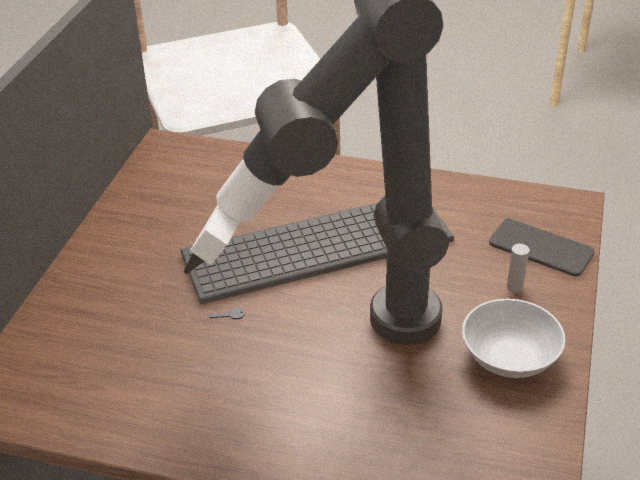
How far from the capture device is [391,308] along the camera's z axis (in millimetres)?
1436

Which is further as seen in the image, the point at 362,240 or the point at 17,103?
the point at 362,240

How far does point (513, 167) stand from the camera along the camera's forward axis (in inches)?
112.29

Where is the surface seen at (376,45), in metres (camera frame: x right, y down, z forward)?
(0.065, -0.223, 1.119)

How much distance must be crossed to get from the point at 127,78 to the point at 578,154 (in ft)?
5.21

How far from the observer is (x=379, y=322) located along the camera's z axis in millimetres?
1436

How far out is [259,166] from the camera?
3.833 feet

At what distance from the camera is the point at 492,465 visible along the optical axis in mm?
1273

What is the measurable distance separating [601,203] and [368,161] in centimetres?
42.3

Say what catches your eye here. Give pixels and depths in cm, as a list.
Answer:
- cylinder [517, 268]: 149.4 cm
- bowl [513, 337]: 144.4 cm

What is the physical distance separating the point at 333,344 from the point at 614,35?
95.26 inches

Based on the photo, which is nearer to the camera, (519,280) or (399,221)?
(399,221)

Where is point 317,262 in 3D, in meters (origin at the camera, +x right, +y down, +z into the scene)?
(-0.004, 0.036, 1.568)

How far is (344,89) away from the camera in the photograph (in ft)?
3.71

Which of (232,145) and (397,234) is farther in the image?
(232,145)

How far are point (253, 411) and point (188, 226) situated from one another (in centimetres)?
43.1

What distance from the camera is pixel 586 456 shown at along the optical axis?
6.729 ft

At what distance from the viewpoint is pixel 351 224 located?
5.373ft
